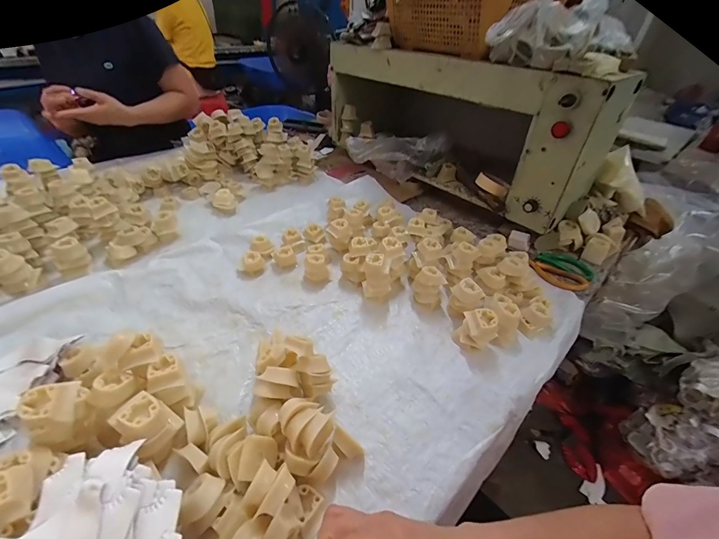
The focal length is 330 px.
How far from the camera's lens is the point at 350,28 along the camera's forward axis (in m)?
0.861

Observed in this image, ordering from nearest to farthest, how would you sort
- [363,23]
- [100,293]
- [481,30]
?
[100,293], [481,30], [363,23]

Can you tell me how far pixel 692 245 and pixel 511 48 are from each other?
0.862 metres

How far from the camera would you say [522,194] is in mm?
685

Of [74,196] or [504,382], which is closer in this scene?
[504,382]

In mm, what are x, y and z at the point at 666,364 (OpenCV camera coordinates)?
(970, 302, 1040)

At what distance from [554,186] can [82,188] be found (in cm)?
98.6

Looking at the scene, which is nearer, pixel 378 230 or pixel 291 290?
pixel 291 290

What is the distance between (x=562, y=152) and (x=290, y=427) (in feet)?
2.088

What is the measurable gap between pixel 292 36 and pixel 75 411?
1.468 m

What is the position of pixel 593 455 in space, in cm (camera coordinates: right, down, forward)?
(77.0, 61.3, 108.3)

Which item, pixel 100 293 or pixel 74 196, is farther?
pixel 74 196

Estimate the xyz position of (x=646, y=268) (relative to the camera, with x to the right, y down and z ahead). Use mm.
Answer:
(912, -5, 1045)

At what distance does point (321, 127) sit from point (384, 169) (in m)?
0.628

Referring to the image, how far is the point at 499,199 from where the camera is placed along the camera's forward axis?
72.7cm

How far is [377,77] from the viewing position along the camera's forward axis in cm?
84.7

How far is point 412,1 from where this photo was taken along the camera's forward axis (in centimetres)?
71.6

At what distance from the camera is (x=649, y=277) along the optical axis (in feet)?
3.309

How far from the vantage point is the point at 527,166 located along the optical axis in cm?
65.0

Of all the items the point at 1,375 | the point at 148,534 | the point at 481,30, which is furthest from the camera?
the point at 481,30

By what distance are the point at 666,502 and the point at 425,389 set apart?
0.241 meters

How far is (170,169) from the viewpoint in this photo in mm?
813

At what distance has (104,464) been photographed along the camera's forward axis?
275 mm
